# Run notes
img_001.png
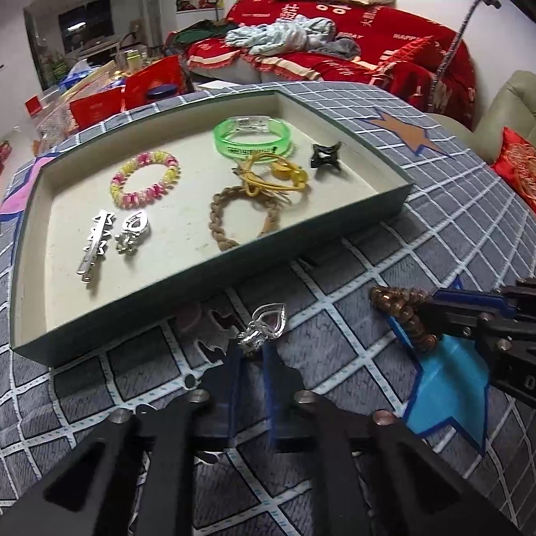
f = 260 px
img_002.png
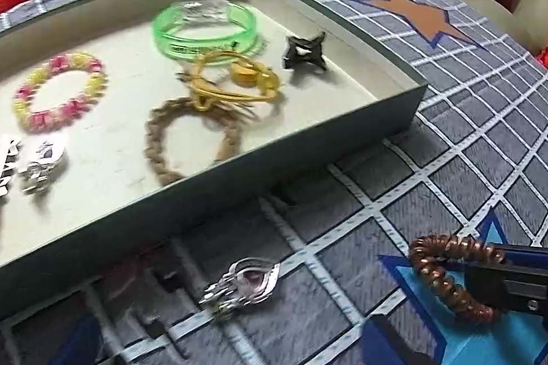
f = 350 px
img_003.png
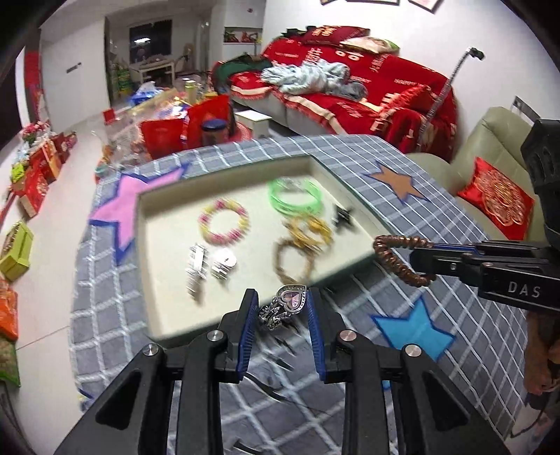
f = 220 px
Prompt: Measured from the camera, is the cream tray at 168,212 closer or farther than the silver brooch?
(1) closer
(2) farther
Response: (2) farther

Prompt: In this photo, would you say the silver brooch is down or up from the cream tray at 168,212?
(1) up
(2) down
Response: (2) down

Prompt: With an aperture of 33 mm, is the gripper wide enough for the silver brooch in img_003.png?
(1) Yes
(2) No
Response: (1) Yes

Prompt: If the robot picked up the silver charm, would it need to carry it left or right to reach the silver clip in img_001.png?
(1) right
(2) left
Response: (1) right

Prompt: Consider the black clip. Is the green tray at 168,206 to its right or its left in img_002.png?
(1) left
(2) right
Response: (1) left

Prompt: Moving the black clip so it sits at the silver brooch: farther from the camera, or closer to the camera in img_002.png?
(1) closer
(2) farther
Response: (1) closer

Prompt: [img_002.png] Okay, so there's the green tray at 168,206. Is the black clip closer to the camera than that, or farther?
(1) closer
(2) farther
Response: (2) farther

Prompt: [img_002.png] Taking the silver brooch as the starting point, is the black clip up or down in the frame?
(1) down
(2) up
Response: (2) up

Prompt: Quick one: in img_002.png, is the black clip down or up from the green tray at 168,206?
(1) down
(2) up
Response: (2) up

